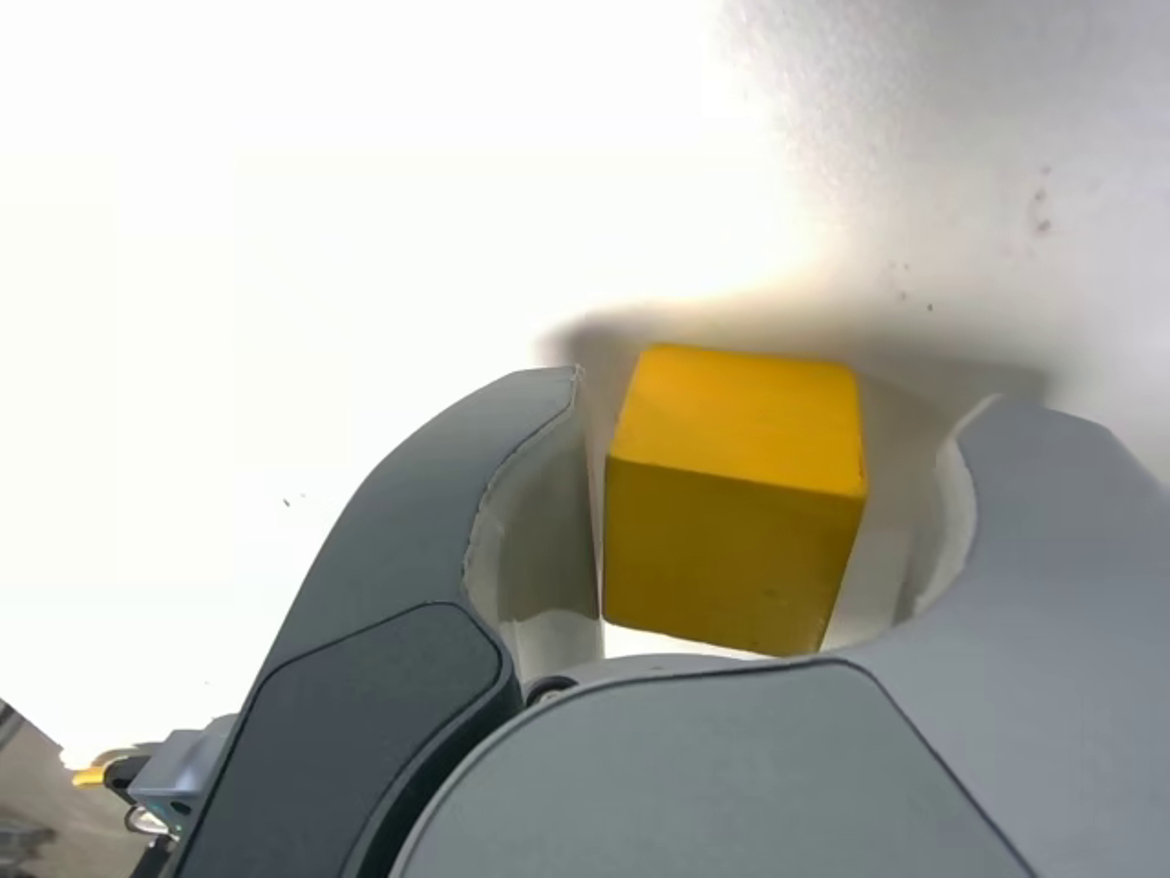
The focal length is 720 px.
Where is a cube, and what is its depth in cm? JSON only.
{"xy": [735, 496], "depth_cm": 11.0}
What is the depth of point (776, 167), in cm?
11.8
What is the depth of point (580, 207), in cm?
13.1
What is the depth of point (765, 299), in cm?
13.2
